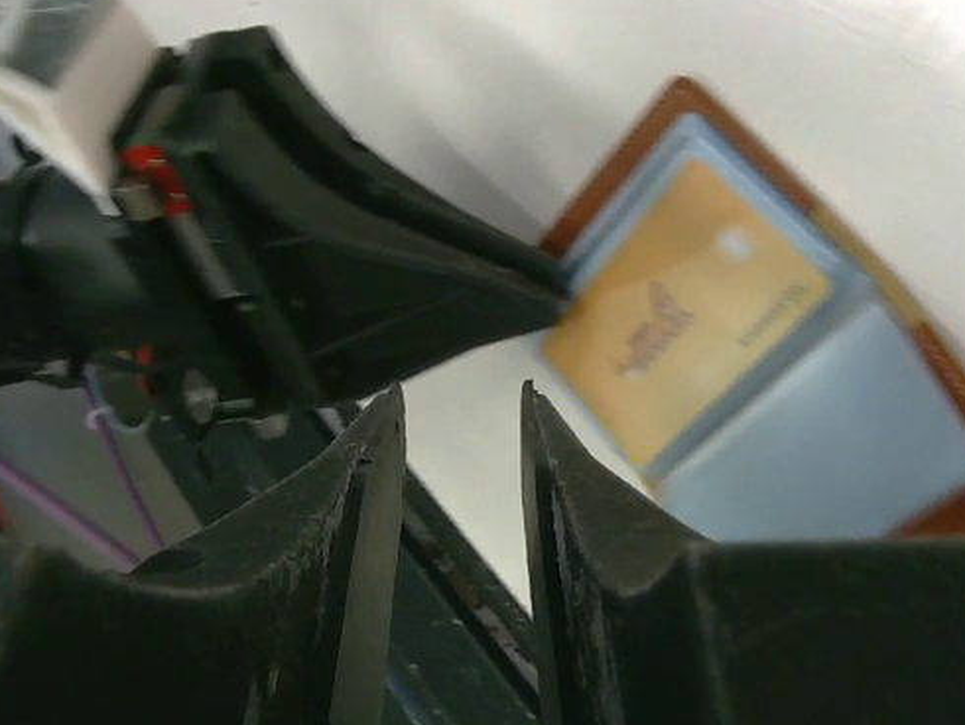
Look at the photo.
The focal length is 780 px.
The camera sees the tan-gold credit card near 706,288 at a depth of 225 mm.
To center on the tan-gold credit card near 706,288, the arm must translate right.
